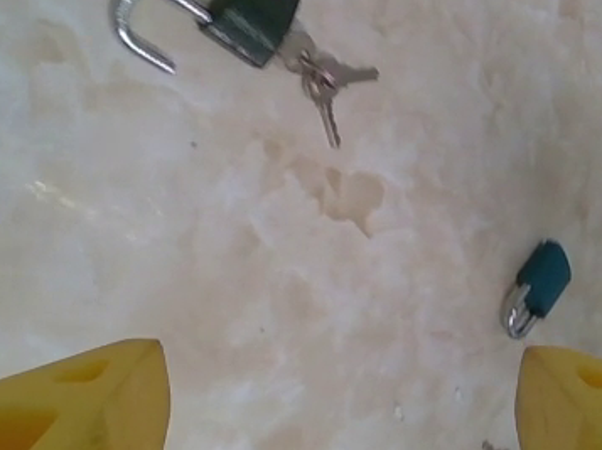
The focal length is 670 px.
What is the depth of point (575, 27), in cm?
41.0
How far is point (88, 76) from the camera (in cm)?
21.6
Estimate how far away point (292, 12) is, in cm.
25.1
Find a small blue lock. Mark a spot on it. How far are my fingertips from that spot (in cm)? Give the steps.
Where the fingertips would meet: pixel (343, 377), depth ≈ 9.4 cm
Small blue lock: pixel (540, 282), depth ≈ 40.4 cm
Forward = object depth − fingertip depth = 40.4 − 9.4 = 31.0 cm
Right of the fingertips ≈ 12.3 cm
Down from the fingertips ≈ 5.5 cm
Straight-line distance = √(forward² + right² + down²) = √(31.0² + 12.3² + 5.5²) = 33.8 cm
